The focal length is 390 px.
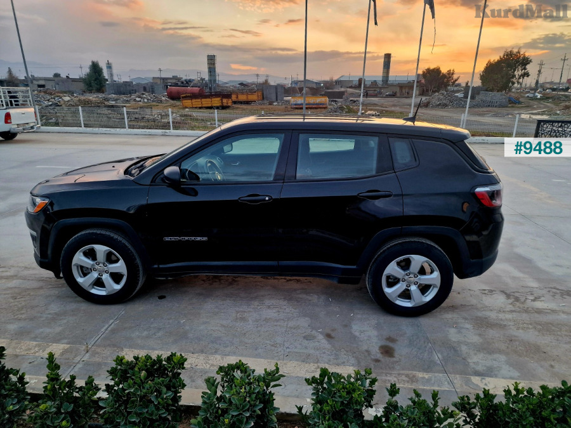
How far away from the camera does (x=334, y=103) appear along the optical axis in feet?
145

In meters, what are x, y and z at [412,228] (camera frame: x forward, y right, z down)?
(3.42, 1.13, 0.13)

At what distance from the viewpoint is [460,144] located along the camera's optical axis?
3488 millimetres

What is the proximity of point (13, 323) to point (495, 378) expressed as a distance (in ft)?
13.3

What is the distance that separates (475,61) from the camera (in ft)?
60.3

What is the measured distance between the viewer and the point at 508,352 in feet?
10.4

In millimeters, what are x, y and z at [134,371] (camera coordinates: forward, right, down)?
(2021, -787, 822)

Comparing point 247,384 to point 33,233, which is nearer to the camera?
point 247,384

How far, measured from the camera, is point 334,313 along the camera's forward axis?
12.1 feet

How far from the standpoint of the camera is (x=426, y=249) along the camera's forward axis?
3.41m

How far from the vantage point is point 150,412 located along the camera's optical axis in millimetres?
1916

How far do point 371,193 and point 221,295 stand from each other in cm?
186

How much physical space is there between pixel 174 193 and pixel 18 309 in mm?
1893

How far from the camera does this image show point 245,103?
4944 centimetres

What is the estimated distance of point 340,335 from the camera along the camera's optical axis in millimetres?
3344

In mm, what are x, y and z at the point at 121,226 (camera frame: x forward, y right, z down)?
(3553, -1506, 111)

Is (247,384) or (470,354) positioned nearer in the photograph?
(247,384)

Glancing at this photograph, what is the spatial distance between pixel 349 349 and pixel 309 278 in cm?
138

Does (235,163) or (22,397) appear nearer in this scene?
(22,397)

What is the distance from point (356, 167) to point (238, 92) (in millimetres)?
49732

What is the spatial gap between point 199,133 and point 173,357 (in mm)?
16391

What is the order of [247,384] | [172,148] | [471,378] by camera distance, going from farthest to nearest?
[172,148] > [471,378] > [247,384]

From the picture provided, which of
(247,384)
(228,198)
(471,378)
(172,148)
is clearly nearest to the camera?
(247,384)
